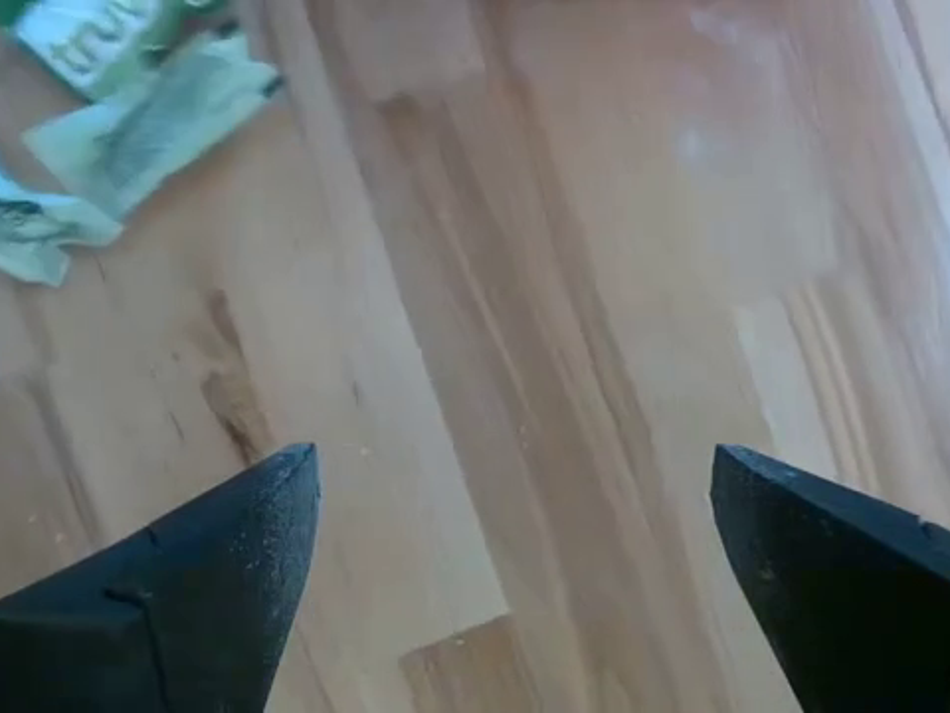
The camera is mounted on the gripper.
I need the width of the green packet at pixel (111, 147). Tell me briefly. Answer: 2.6 centimetres wide.
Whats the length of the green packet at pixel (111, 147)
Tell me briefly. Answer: close to 6.1 centimetres
